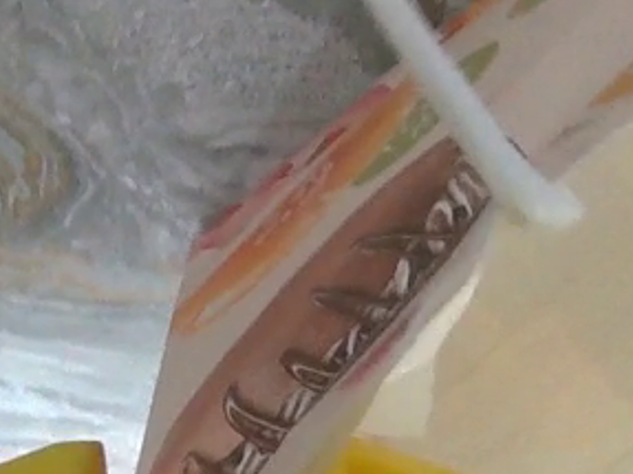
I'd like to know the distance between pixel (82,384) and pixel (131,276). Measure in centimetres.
4.8 centimetres

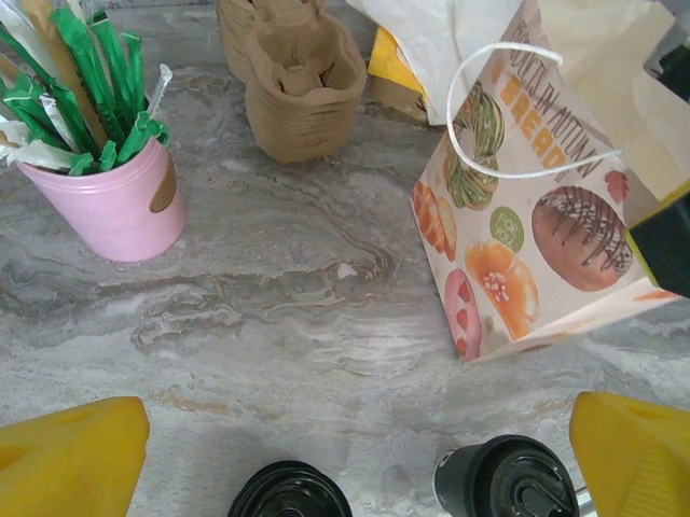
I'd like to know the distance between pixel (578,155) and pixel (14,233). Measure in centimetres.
50.4 centimetres

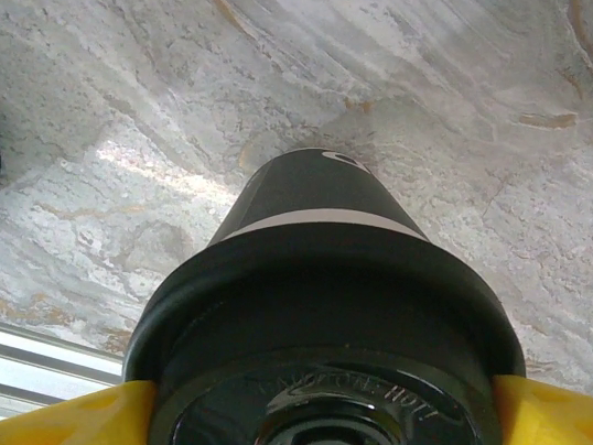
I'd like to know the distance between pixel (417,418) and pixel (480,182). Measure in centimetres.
13.7 centimetres

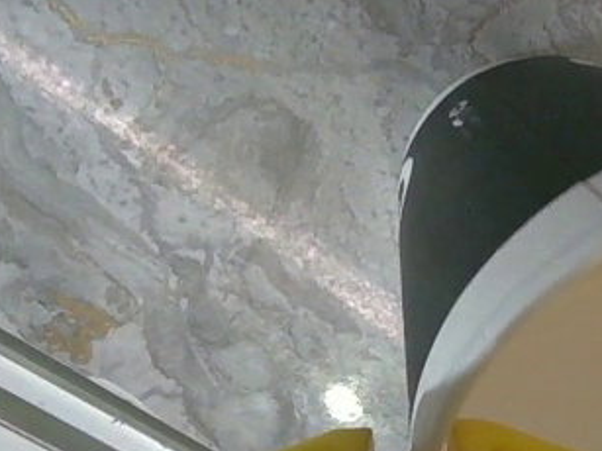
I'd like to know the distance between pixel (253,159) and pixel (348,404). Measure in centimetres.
7.4 centimetres

